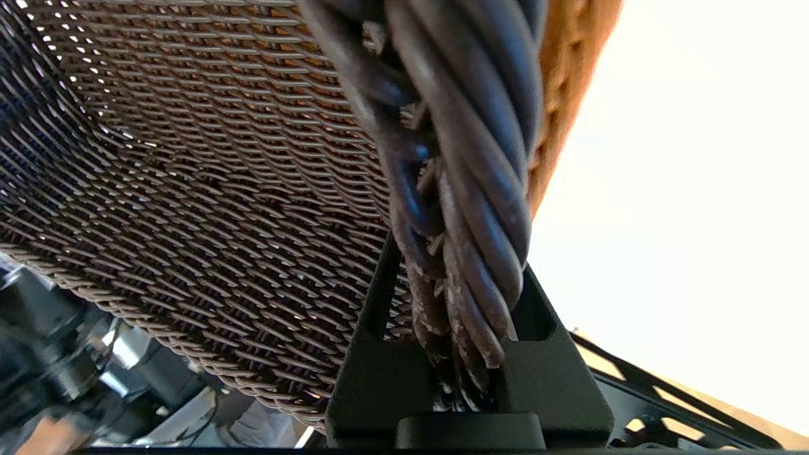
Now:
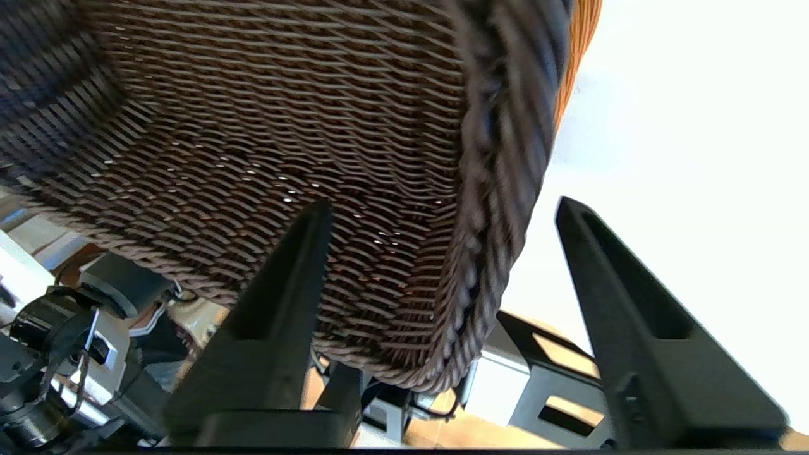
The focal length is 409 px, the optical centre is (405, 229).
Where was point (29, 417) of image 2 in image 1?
[66, 369]
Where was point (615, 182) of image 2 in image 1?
[632, 177]
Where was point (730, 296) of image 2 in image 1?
[744, 298]
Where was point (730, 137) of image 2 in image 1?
[749, 135]
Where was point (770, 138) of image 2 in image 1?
[789, 138]
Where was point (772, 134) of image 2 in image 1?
[792, 134]
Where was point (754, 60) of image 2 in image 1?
[776, 58]
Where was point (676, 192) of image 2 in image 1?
[693, 189]
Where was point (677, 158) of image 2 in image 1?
[694, 155]
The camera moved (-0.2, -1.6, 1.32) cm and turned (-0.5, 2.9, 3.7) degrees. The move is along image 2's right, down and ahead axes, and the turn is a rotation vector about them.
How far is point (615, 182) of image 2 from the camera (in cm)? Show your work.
In image 1: (632, 177)
Lens distortion: small
Without the rotation = (632, 177) rotated by (0.5, -2.9, -3.7) degrees = (602, 161)
Parallax in y = 161 - 182 = -21 px
Pixels from centre = 161 - 229 = -68 px
Depth = (focal length * move down - pixels from centre * move ahead) / parallax = (409 * (-1.6) - (-68) * 1.32) / (-21) = (-654.4 - (-89.76)) / (-21) = -564.64 / (-21) = 26.9 cm
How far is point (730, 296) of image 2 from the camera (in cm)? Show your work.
In image 1: (744, 298)
Lens distortion: small
Without the rotation = (744, 298) rotated by (0.5, -2.9, -3.7) degrees = (714, 271)
Parallax in y = 271 - 296 = -25 px
Pixels from centre = 271 - 229 = 42 px
Depth = (focal length * move down - pixels from centre * move ahead) / parallax = (409 * (-1.6) - 42 * 1.32) / (-25) = (-654.4 - 55.44) / (-25) = -709.84 / (-25) = 28.4 cm
